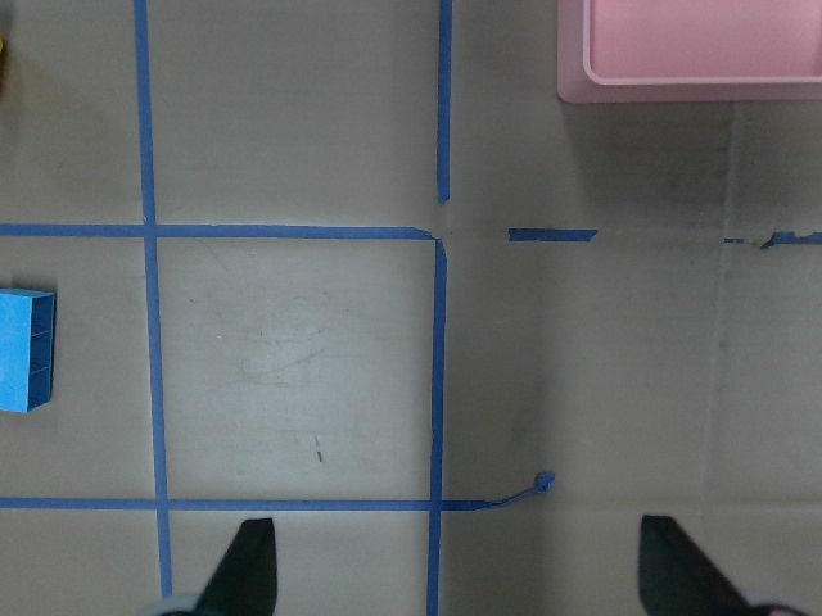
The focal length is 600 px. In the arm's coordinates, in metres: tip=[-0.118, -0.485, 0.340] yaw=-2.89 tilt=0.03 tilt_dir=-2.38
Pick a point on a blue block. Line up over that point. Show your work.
Blue block: at (25, 349)
Spot straight below the gripper: (421, 337)
Error right in the picture ≈ -0.316 m
Error up in the picture ≈ 0.003 m
Picture right, in the arm's axes = (cos(yaw), sin(yaw)) = (cos(-2.89), sin(-2.89)) = (-0.969, -0.249)
Picture up, in the arm's axes = (-sin(yaw), cos(yaw)) = (0.249, -0.969)
Move = error right · picture right + error up · picture up = -0.316 · (-0.969, -0.249) + 0.003 · (0.249, -0.969) = (0.307, 0.076) m
New position = tip + move = (-0.118, -0.485) + (0.307, 0.076) = (0.189, -0.409) m
Length of the move = √(0.307² + 0.076²) = 0.316 m
Lined up to begin with (within 0.02 m)? 0.316 ≥ 0.02, so no
